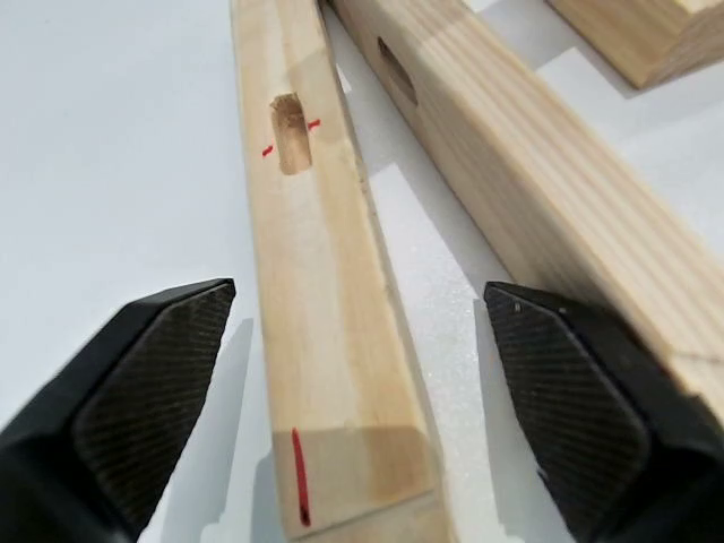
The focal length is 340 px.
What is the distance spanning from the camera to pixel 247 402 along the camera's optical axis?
0.107 m

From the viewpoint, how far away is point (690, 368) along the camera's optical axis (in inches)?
2.37

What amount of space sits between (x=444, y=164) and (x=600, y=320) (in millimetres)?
72

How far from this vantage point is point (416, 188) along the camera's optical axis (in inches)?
4.77

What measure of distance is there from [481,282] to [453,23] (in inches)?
3.11

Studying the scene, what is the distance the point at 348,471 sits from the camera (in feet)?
0.227

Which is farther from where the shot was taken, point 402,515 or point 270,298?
point 270,298

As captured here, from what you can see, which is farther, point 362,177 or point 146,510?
point 362,177

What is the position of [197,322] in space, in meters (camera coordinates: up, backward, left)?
(-0.010, -0.079, 0.038)

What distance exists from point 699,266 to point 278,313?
0.090 m

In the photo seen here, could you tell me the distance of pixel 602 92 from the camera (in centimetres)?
11.6

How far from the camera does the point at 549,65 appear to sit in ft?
0.418

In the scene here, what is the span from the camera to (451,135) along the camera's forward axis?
10.3 centimetres

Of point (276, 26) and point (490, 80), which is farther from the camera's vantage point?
point (276, 26)

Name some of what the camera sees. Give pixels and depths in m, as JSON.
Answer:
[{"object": "loose leg", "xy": [322, 341], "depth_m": 0.083}]

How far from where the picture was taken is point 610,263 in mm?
68

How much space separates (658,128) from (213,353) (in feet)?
0.490

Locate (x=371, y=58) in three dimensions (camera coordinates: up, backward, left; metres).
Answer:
(0.092, -0.142, -0.005)
